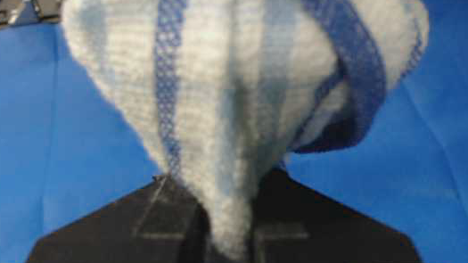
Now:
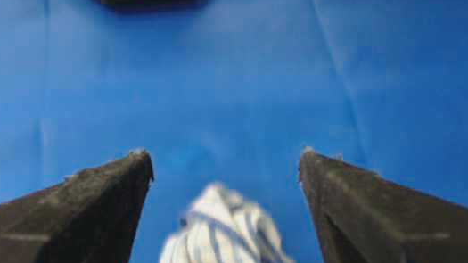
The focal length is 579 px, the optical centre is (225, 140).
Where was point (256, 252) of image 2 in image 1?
out of view
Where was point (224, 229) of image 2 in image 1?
out of view
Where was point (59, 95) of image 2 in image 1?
[68, 164]
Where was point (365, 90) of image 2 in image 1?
[458, 141]
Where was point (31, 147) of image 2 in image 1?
[32, 236]
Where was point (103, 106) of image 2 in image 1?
[123, 176]
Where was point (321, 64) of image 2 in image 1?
[396, 109]
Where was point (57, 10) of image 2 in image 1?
[67, 57]
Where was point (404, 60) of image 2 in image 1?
out of view
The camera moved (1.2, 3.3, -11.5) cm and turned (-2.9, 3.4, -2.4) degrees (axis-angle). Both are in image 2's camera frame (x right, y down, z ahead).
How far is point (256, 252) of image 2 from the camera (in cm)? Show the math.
Same point in image 1: out of view, so can't triangulate
Depth: about 38.8 cm
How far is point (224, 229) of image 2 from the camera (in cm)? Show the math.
Same point in image 1: out of view, so can't triangulate
Depth: about 39.1 cm
